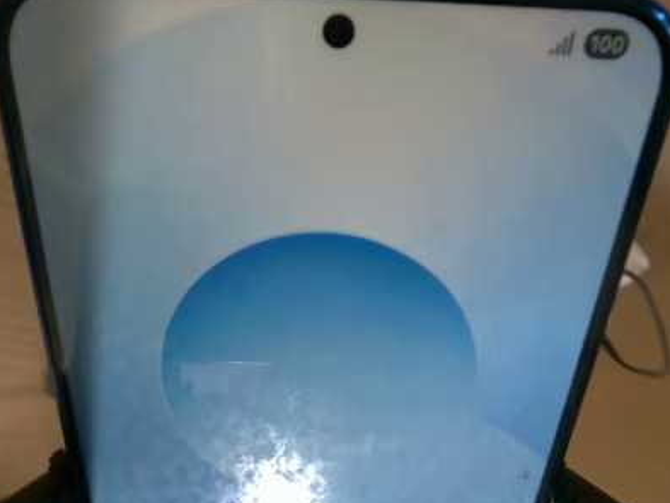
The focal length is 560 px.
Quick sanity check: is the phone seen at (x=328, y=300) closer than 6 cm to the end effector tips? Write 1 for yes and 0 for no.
1
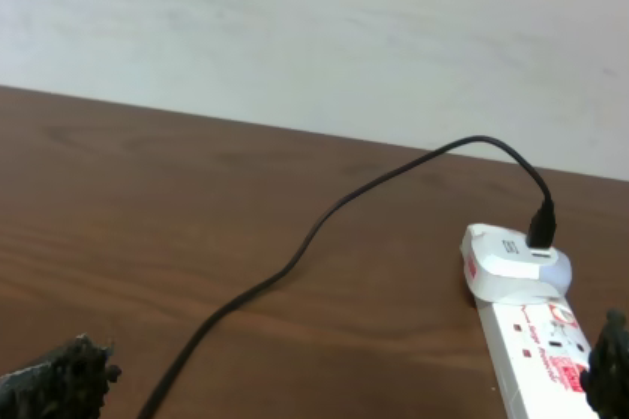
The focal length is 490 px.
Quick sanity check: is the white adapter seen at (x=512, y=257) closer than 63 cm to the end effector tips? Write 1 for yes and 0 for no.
1
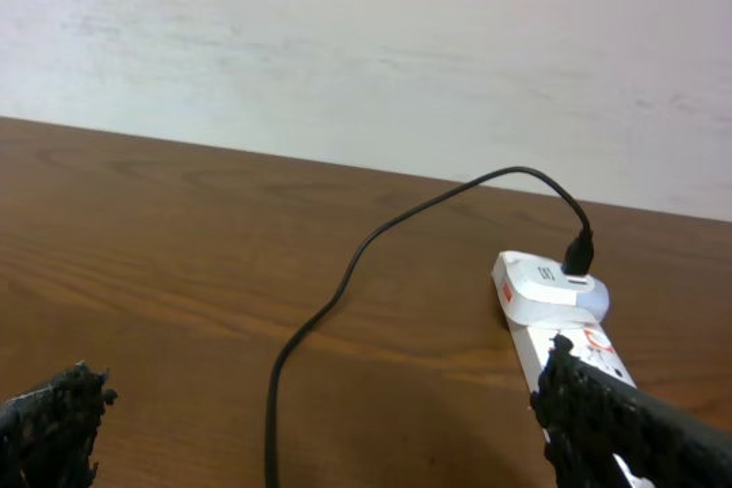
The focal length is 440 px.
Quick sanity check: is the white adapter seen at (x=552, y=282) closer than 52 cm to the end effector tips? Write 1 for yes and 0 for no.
1
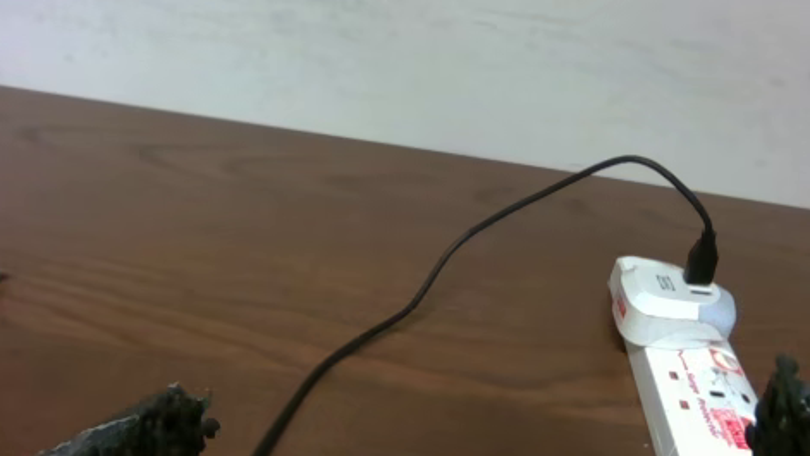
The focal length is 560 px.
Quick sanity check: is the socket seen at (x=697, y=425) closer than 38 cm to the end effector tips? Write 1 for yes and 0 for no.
1
